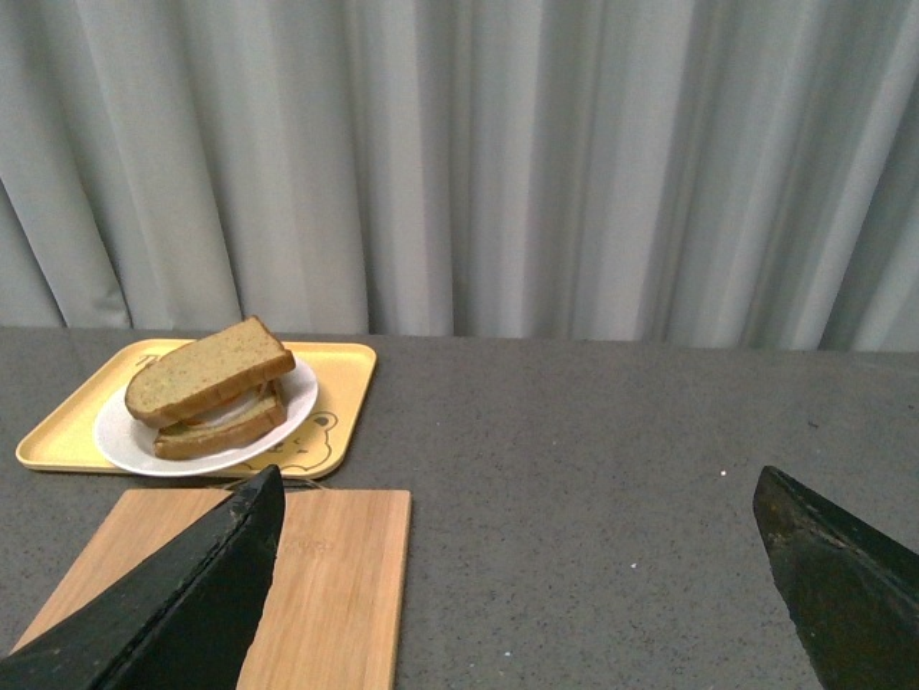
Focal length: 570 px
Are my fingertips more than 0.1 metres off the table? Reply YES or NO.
YES
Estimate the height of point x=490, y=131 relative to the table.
Measured up from the table, point x=490, y=131 is at 0.247 metres.
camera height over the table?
The camera is 0.349 metres above the table.
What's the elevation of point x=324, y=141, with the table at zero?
Point x=324, y=141 is 0.241 metres above the table.
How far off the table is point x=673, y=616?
Relative to the table, the height of point x=673, y=616 is 0.000 metres.
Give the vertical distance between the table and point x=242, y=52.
Measured up from the table, point x=242, y=52 is at 0.329 metres.
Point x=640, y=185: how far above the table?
Relative to the table, the height of point x=640, y=185 is 0.194 metres.
